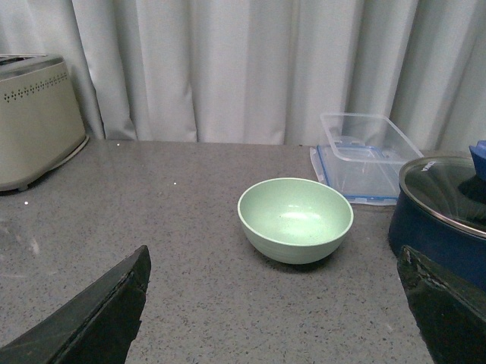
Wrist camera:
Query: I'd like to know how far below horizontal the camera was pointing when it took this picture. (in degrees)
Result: 30
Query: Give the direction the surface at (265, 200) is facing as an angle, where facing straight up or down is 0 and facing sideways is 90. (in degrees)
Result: 68
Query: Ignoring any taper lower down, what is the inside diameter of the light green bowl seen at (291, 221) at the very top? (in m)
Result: 0.130
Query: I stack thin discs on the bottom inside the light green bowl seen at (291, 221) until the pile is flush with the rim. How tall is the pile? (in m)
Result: 0.053
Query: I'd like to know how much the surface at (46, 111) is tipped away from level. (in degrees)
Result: 90
